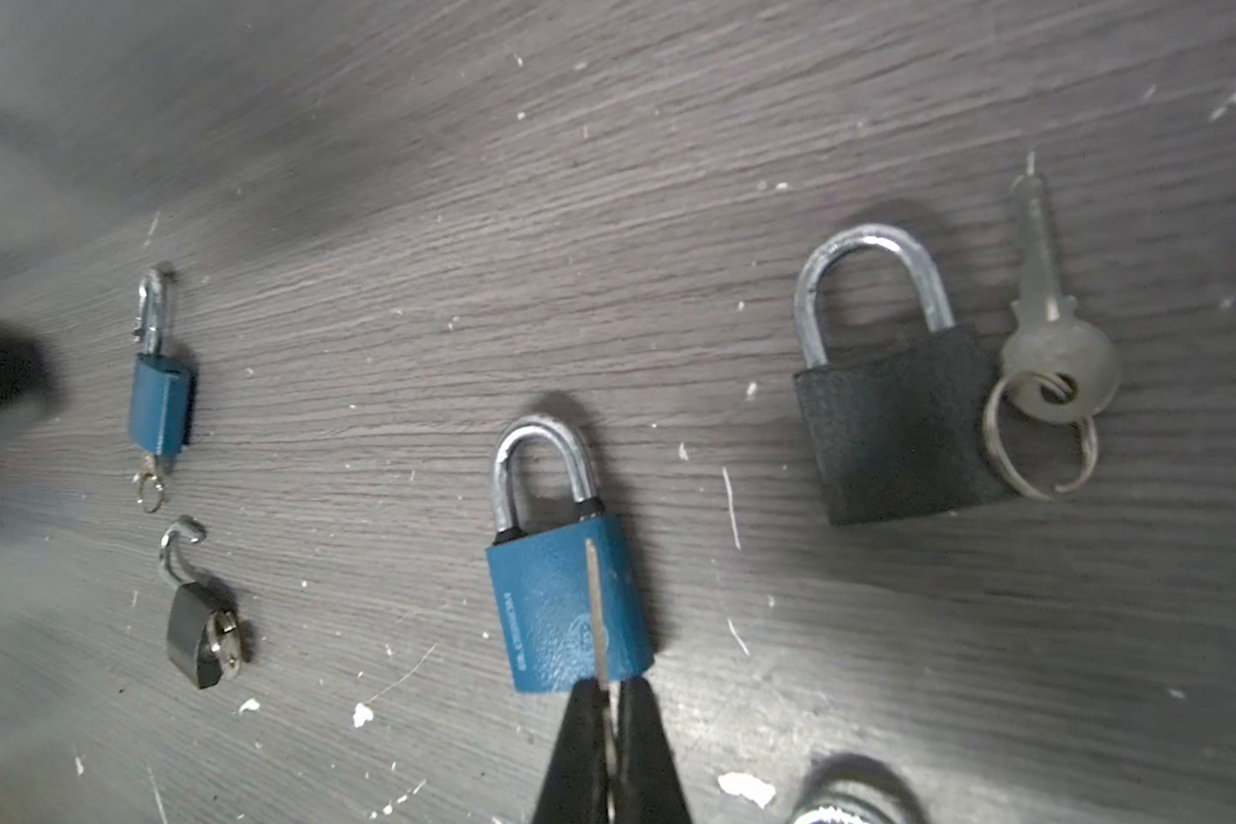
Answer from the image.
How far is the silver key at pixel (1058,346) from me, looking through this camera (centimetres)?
~9.7 centimetres
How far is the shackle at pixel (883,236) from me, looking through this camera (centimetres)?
~10.8 centimetres
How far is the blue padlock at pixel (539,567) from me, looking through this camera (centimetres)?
~14.2 centimetres
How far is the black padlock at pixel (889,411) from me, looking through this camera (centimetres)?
~10.3 centimetres
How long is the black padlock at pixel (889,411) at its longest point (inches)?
~1.9 inches
